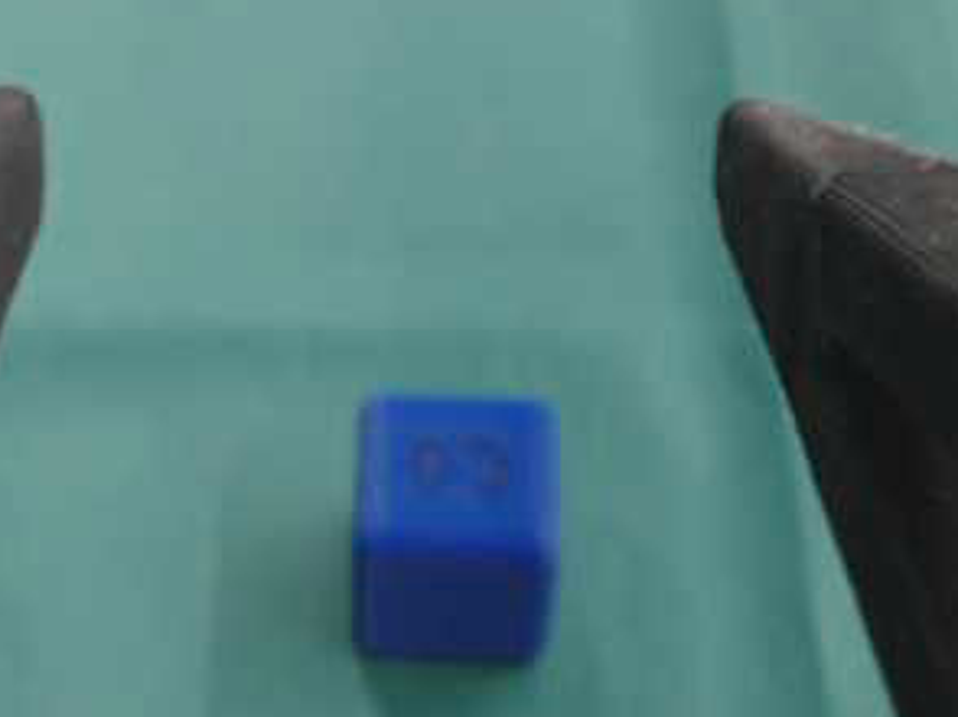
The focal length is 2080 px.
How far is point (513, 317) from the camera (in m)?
0.489
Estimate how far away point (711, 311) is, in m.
0.491
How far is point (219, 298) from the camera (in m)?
0.491
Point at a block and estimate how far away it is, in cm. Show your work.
Location: (457, 526)
Edges: (456, 395), (456, 663)
Apparent span = 663 − 395 = 268 px
Actual span ≈ 5.4 cm
Distance = focal length × actual span / apparent span = 2080 × 5.4 / 268 = 41.9 cm
